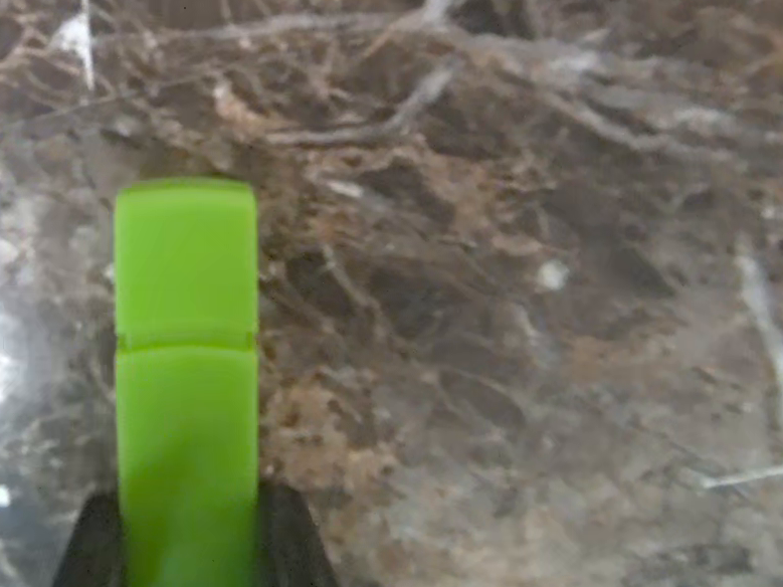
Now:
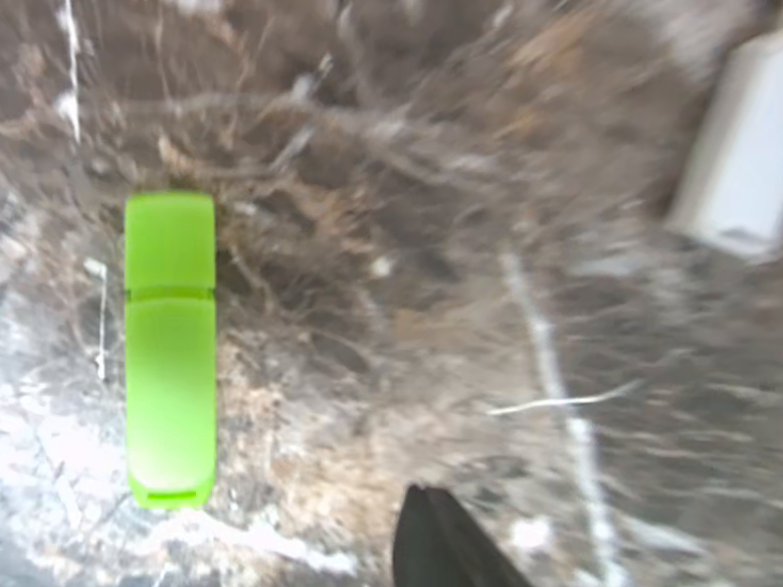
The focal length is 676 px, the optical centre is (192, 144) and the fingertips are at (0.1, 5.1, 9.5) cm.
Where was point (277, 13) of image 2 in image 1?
out of view
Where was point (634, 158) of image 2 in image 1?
out of view
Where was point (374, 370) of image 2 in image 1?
[533, 424]
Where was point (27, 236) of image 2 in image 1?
[20, 232]
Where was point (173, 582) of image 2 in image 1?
out of view
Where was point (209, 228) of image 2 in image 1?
[255, 237]
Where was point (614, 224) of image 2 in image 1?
out of view
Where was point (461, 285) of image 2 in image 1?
[672, 302]
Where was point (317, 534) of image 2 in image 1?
out of view
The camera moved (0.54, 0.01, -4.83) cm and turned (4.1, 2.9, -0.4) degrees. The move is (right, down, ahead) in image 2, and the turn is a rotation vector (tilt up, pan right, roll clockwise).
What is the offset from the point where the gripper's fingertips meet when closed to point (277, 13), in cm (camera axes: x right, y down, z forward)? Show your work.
In image 1: out of view, so can't triangulate
Depth by eye ≈ 14.0 cm
Right of the camera ≈ 1.8 cm
Down from the camera ≈ -2.5 cm
Offset = (right, down, depth) − fingertips = (1.8, -2.5, 14.0) − (0.1, 5.1, 9.5) = (1.7, -7.6, 4.5) cm
Would the fingertips close on that exact spot? no
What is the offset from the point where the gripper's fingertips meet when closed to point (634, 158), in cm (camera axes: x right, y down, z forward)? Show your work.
In image 1: out of view, so can't triangulate
Depth by eye ≈ 14.7 cm
Right of the camera = (x − centre x) × depth / focal length = (634 − 192) × 14.7 / 676 = 9.6 cm
Down from the camera = (y − centre y) × depth / focal length = (158 − 144) × 14.7 / 676 = 0.3 cm
Offset = (right, down, depth) − fingertips = (9.6, 0.3, 14.7) − (0.1, 5.1, 9.5) = (9.5, -4.8, 5.2) cm
Would the fingertips close on that exact spot? no
